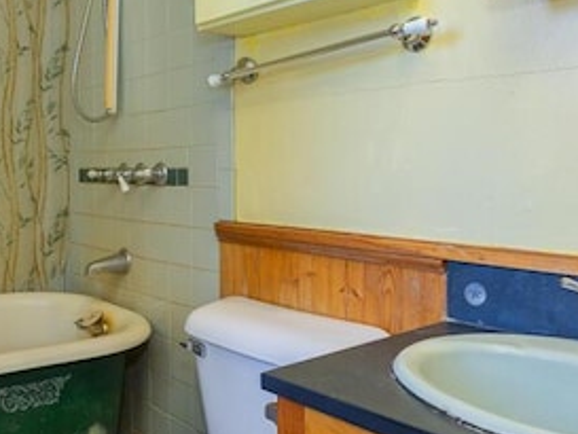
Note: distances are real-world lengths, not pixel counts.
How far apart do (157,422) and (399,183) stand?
112cm

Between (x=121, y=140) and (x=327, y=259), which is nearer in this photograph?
(x=327, y=259)

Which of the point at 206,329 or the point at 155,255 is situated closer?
the point at 206,329

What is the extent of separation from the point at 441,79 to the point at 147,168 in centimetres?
99

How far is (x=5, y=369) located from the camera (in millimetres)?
1528

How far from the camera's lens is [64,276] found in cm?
242

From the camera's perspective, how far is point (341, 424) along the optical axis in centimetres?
90

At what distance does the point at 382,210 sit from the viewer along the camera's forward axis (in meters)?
1.43

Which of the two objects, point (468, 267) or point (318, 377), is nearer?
point (318, 377)

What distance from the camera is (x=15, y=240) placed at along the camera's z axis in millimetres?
2251

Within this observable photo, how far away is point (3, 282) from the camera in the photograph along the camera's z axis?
223 centimetres

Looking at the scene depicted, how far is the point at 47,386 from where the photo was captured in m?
1.66

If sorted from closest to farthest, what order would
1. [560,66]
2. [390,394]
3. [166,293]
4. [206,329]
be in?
1. [390,394]
2. [560,66]
3. [206,329]
4. [166,293]

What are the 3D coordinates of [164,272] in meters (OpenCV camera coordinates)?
(-0.39, 0.17, 1.99)

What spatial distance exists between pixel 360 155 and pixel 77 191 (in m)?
1.32

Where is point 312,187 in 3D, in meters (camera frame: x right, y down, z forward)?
(0.04, -0.07, 1.55)

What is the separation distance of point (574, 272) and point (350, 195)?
469 millimetres

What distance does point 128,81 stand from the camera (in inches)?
82.8

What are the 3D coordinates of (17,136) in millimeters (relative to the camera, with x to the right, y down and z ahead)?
(-989, -298, 2230)

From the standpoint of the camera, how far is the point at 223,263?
1.77 meters

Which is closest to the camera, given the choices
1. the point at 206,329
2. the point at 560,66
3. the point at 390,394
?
the point at 390,394

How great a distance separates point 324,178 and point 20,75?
1.34 m

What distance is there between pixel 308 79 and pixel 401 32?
0.27m
